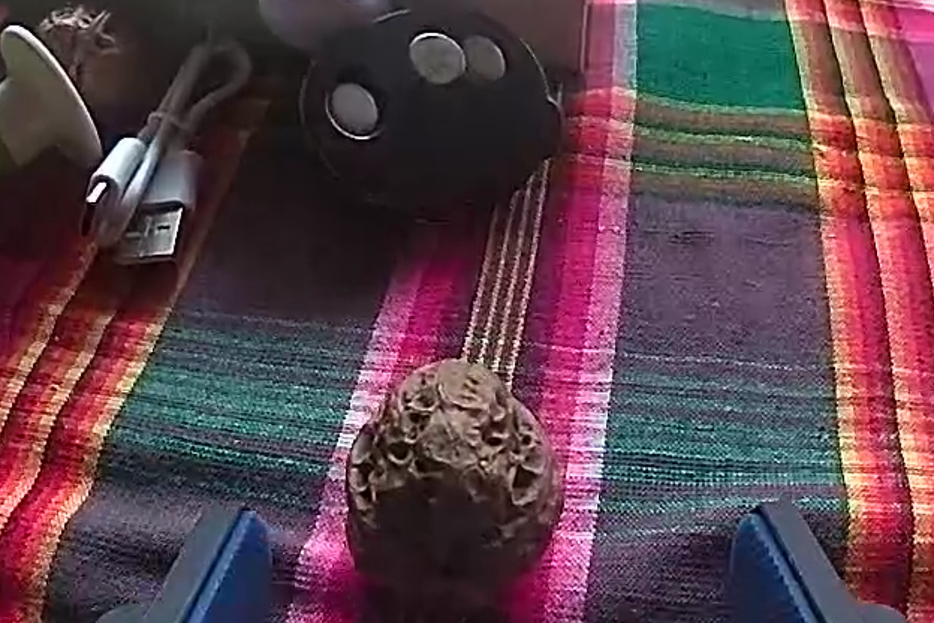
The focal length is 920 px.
Quick check: width of the walnut at pixel <452, 472>? Tell me briefly.
Answer:
1.1 inches, roughly.
